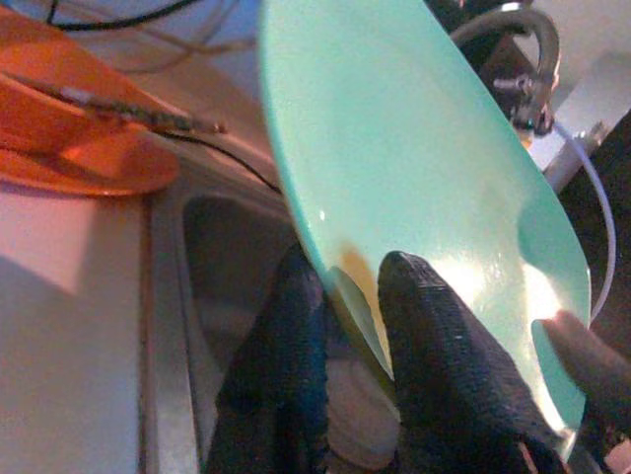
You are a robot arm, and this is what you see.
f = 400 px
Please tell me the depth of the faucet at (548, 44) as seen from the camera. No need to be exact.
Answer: 33 cm from the camera.
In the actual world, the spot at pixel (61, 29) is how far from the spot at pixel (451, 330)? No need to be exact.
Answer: About 45 cm, straight-line.
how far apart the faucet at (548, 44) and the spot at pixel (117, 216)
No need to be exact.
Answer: The distance is about 37 cm.
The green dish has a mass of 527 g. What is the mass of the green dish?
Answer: 527 g
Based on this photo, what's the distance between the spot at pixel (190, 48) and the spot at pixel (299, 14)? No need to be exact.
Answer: approx 38 cm
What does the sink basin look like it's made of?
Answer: Metal, probably stainless steel
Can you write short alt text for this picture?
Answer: A gripper with dark fingers holds a shiny dish by its edge above a kitchen sink.
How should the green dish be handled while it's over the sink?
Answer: Grip it firmly by the rim and keep it steady so it doesn't slip.
